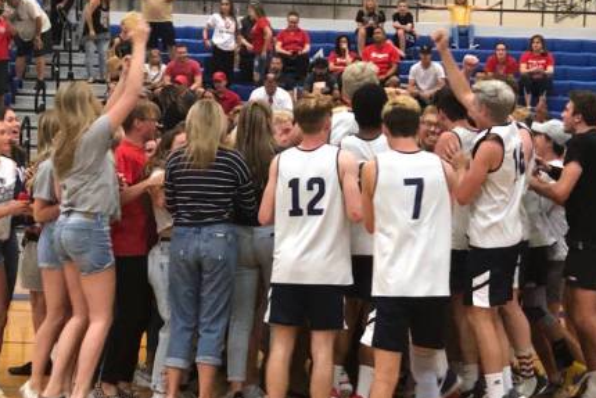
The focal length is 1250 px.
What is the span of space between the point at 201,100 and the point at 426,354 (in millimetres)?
1922

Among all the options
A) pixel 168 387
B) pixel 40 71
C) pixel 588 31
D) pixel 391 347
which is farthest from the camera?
pixel 588 31

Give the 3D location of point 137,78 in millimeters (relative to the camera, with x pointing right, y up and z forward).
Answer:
(-830, 626, 6536)

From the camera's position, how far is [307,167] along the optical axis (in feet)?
20.6

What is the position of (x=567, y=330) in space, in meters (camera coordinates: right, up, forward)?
(1.86, -0.91, 8.57)

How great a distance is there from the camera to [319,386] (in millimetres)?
6261

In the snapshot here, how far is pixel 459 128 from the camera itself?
7059 millimetres

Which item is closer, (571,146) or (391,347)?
(391,347)

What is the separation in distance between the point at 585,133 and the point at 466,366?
61.4 inches

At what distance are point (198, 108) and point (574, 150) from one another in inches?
83.4

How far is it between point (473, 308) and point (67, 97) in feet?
8.03

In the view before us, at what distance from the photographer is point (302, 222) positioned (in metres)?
6.30

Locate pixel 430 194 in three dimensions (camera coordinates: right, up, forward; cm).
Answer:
(62, 2, 585)

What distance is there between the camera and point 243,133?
23.1 ft

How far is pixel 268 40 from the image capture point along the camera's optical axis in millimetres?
18785

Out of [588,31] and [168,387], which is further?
[588,31]

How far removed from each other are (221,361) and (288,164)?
129cm

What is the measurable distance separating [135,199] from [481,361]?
2123 millimetres

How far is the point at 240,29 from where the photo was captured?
18971mm

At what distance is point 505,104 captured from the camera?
21.6 feet

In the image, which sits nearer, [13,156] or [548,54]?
[13,156]

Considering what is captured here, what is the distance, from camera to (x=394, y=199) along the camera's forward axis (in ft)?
19.3

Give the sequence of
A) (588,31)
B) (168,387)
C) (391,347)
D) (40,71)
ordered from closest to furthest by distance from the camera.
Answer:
(391,347) → (168,387) → (40,71) → (588,31)
